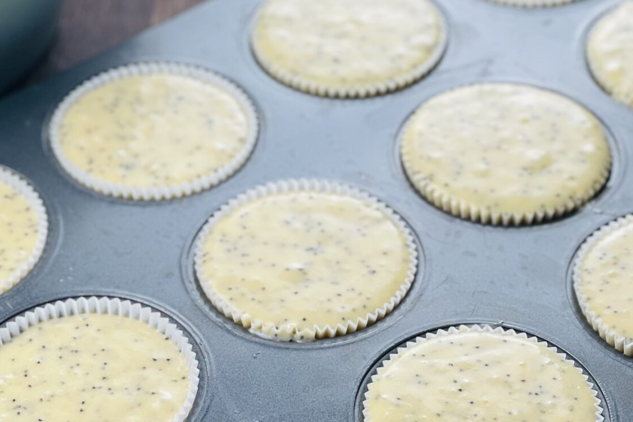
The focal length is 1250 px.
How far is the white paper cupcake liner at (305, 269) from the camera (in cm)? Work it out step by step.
Endpoints: (193, 259), (417, 259)
Actual size ≈ 7.1 cm
Size in the image = 417 - 193 = 224 px
Distance from the camera = focal length × actual size / size in the image = 1250 × 7.1 / 224 = 39.6 cm
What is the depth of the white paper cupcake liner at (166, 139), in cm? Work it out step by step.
Endpoints: (48, 130), (258, 130)
Actual size ≈ 7.4 cm
Size in the image = 258 - 48 = 210 px
Distance from the camera = focal length × actual size / size in the image = 1250 × 7.4 / 210 = 44.0 cm
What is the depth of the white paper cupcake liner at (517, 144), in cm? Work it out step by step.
Endpoints: (399, 153), (611, 153)
Actual size ≈ 7.1 cm
Size in the image = 611 - 399 = 212 px
Distance from the camera = focal length × actual size / size in the image = 1250 × 7.1 / 212 = 41.9 cm
